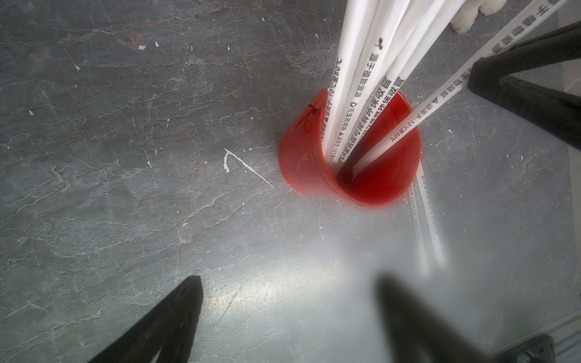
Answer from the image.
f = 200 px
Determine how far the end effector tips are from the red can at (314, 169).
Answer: The straight-line distance between the gripper tips and the red can at (314, 169) is 9.3cm.
